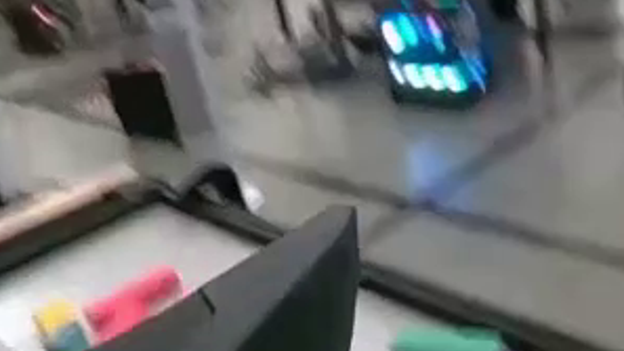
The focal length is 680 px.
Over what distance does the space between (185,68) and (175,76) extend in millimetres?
54

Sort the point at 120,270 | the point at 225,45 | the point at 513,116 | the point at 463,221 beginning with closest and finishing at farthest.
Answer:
the point at 120,270
the point at 463,221
the point at 513,116
the point at 225,45

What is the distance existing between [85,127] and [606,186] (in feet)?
7.84

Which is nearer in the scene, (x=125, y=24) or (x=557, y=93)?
(x=557, y=93)

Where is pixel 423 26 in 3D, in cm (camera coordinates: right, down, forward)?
(46.3, -62.0, 277.3)

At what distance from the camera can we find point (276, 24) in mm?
3984

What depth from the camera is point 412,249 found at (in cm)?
201.5

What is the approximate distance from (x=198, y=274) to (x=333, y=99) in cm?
277.7

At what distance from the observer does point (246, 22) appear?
4168 millimetres

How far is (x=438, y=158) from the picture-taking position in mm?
2516

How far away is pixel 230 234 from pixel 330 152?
206.5cm

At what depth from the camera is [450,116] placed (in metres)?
2.87

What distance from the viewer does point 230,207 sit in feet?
2.50

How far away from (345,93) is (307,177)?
96.6cm

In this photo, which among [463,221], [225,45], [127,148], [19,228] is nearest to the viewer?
[19,228]

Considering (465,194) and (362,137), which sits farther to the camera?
(362,137)

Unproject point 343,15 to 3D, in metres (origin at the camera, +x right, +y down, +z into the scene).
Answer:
(0.175, -0.860, 3.661)

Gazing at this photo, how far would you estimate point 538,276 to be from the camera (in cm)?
173.7

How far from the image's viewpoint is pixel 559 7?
3.65 m

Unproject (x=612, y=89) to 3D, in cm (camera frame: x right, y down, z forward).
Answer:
(127.3, -36.2, 270.7)

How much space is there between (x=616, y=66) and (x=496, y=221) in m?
1.37

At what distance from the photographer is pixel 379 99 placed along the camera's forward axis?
128.13 inches

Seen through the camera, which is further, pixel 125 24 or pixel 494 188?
pixel 125 24
